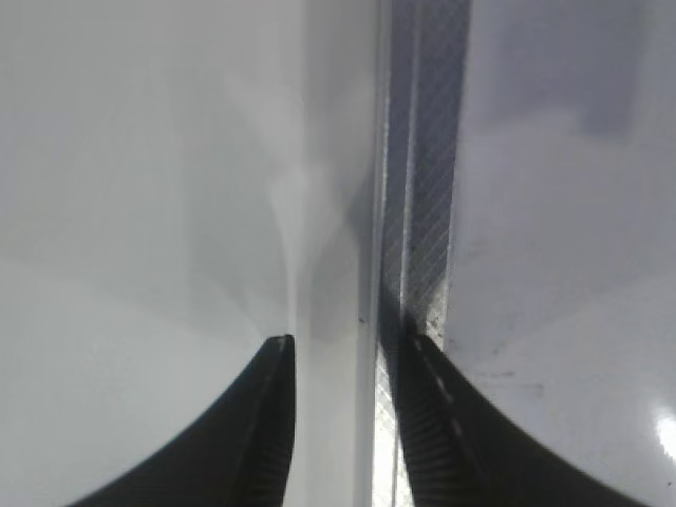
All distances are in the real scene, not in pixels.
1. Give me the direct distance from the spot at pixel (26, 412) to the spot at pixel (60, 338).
1.0 inches
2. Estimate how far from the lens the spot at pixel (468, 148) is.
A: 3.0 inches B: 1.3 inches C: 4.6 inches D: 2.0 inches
C
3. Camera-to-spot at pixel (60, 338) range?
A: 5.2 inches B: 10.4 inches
A
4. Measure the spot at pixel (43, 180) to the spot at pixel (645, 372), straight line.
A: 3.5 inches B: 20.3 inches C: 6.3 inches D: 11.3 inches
C
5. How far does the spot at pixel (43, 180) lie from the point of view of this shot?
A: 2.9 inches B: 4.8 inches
B
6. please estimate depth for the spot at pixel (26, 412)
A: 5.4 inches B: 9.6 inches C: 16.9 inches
A
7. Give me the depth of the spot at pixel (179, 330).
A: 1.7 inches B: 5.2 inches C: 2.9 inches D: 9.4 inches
B
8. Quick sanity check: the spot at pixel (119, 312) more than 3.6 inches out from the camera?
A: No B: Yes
B
